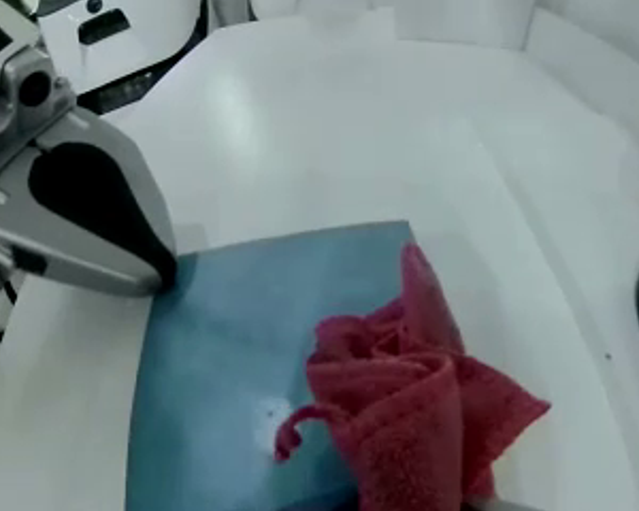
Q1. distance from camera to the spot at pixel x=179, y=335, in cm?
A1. 16.1 centimetres

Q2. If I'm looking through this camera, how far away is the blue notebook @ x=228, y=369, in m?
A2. 0.143 metres

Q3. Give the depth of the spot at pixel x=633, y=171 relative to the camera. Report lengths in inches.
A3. 7.8 inches

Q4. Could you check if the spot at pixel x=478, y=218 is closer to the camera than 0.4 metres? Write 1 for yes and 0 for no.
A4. 1

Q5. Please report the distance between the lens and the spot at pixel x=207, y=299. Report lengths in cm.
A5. 17.3 centimetres

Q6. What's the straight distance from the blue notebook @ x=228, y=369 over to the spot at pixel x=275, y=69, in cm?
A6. 40.9 centimetres

